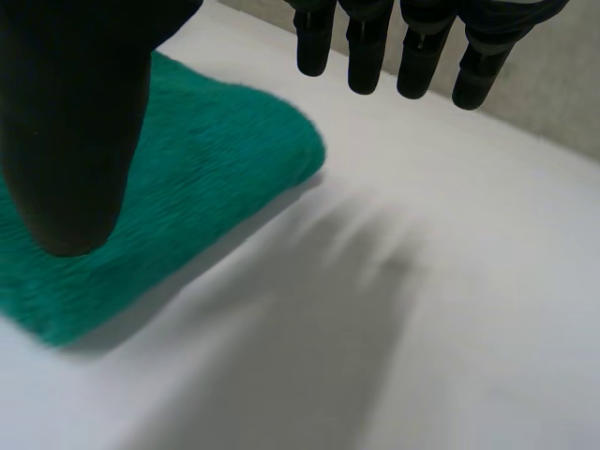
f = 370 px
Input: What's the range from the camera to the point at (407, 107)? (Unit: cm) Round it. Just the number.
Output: 51
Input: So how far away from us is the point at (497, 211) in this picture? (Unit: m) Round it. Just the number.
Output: 0.32
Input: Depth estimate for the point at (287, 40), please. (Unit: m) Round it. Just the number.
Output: 0.67
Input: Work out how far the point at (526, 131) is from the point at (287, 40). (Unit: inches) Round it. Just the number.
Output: 17
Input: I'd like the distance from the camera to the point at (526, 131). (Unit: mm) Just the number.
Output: 597
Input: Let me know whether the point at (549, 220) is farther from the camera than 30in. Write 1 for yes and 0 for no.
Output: 0
